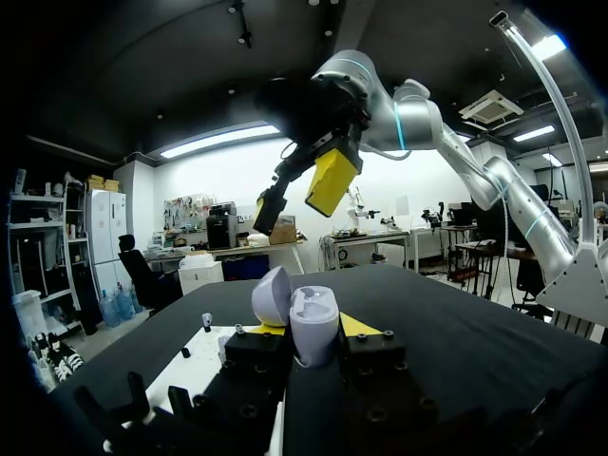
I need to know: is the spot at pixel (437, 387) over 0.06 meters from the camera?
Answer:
Yes
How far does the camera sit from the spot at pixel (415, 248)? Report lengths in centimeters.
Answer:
Roughly 280 centimeters
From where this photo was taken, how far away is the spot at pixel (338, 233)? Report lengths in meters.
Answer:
Roughly 2.37 meters
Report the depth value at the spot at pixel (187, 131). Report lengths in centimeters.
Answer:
Roughly 257 centimeters
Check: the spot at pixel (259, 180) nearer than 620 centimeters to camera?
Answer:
Yes
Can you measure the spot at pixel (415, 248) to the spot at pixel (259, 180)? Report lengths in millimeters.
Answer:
Roughly 2650 millimeters
